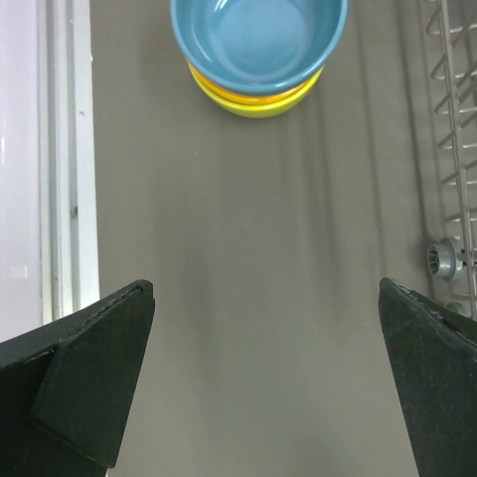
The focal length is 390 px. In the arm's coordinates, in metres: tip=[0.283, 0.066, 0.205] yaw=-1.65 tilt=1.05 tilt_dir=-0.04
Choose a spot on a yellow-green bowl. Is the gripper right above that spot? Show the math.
Yellow-green bowl: pixel (257, 111)
Where the gripper would land: (284, 299)
Offset right in the image: about -0.015 m
Offset up in the image: about 0.143 m
Image right, in the arm's axes = (cos(yaw), sin(yaw)) = (cos(-1.65), sin(-1.65)) = (-0.079, -0.997)
Image up, in the arm's axes = (-sin(yaw), cos(yaw)) = (0.997, -0.079)
Move = offset right * image right + offset up * image up = -0.015 * (-0.079, -0.997) + 0.143 * (0.997, -0.079) = (0.144, 0.004) m
Target = tip + move = (0.283, 0.066) + (0.144, 0.004) = (0.427, 0.070) m
Length of the move = sqrt(0.144^2 + 0.004^2) = 0.144 m
Lined up (within 0.02 m)? 0.144 >= 0.02, so no
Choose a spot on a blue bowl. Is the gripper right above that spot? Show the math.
Blue bowl: pixel (254, 47)
Where the gripper would land: (284, 299)
Offset right in the image: about -0.016 m
Offset up in the image: about 0.187 m
Image right, in the arm's axes = (cos(yaw), sin(yaw)) = (cos(-1.65), sin(-1.65)) = (-0.079, -0.997)
Image up, in the arm's axes = (-sin(yaw), cos(yaw)) = (0.997, -0.079)
Move = offset right * image right + offset up * image up = -0.016 * (-0.079, -0.997) + 0.187 * (0.997, -0.079) = (0.188, 0.001) m
Target = tip + move = (0.283, 0.066) + (0.188, 0.001) = (0.471, 0.067) m
Length of the move = sqrt(0.188^2 + 0.001^2) = 0.188 m
Lined up (within 0.02 m)? 0.188 >= 0.02, so no
